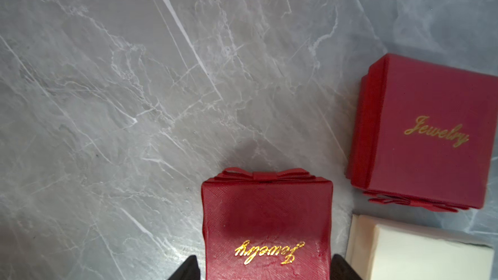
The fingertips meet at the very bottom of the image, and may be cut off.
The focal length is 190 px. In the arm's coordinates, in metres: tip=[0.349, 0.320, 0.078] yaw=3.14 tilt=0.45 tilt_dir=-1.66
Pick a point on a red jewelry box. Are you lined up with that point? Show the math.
Red jewelry box: at (268, 255)
Where the gripper would land: (264, 240)
Gap right in the image ≈ 0.003 m
Gap up in the image ≈ -0.009 m
Image right, in the arm's axes = (cos(yaw), sin(yaw)) = (cos(3.14), sin(3.14)) = (-1.000, 0.002)
Image up, in the arm's axes = (-sin(yaw), cos(yaw)) = (-0.002, -1.000)
Move = gap right × image right + gap up × image up = 0.003 × (-1.000, 0.002) + (-0.009) × (-0.002, -1.000) = (-0.003, 0.009) m
New position = tip + move = (0.349, 0.320) + (-0.003, 0.009) = (0.346, 0.329) m
Distance to move = √((-0.003)² + 0.009²) = 0.009 m
Lined up (within 0.02 m)? 0.009 < 0.02, so yes
